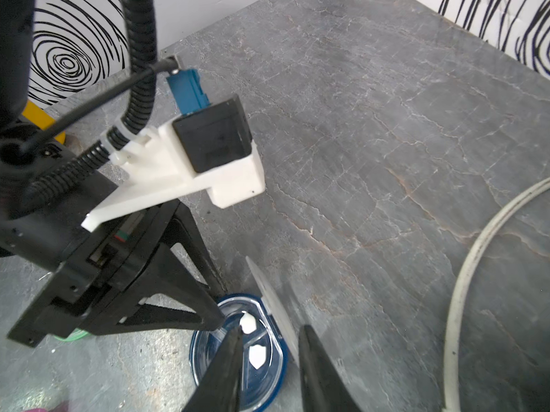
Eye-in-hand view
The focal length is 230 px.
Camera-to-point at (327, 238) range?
around 20.4 cm
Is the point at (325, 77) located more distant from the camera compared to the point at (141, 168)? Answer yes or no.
yes
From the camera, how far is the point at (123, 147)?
around 11.2 cm
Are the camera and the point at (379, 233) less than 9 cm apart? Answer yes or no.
no
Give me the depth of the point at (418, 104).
around 24.4 cm
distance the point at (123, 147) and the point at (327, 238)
around 16.1 cm
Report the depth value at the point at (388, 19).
around 31.2 cm
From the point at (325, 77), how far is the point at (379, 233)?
around 19.8 cm
